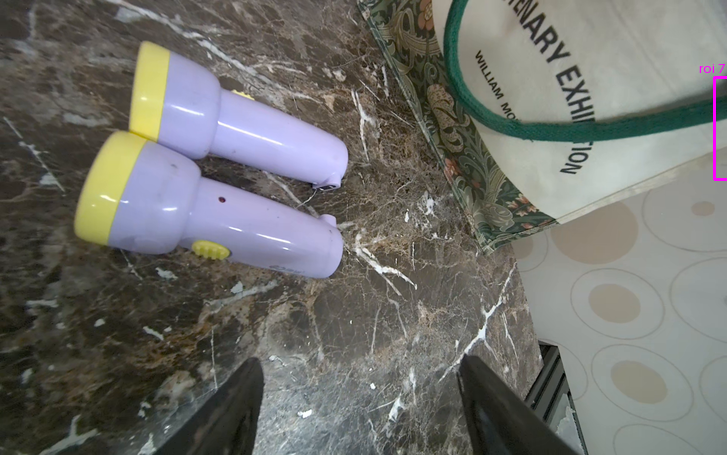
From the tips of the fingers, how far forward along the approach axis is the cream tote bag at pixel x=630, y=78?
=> Approx. 4.8 in.
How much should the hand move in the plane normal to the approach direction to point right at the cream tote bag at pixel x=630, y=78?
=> 6.8 in right and 3.7 in up should do it.
